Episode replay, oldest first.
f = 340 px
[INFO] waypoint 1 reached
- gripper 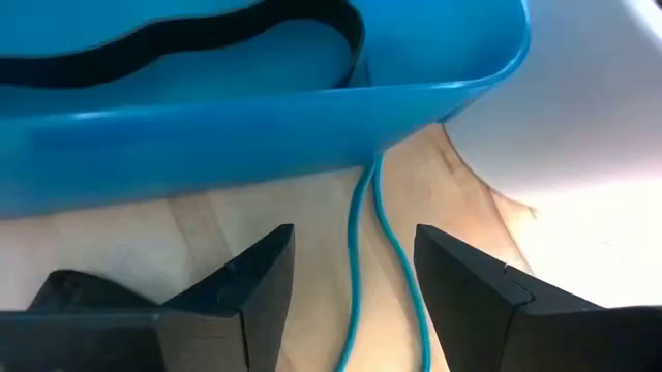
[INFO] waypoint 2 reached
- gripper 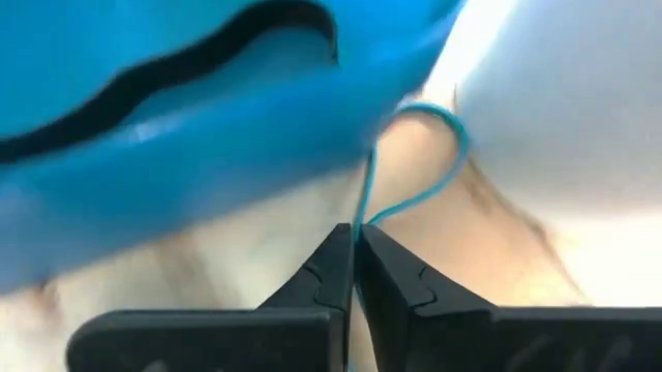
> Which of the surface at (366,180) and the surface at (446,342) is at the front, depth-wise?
The surface at (446,342), by the look of it.
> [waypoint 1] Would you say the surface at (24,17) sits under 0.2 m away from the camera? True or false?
true
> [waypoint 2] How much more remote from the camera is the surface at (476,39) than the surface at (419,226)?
By about 0.022 m.
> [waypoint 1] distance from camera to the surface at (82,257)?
0.102 m or so.
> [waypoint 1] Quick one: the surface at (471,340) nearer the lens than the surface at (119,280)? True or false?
true
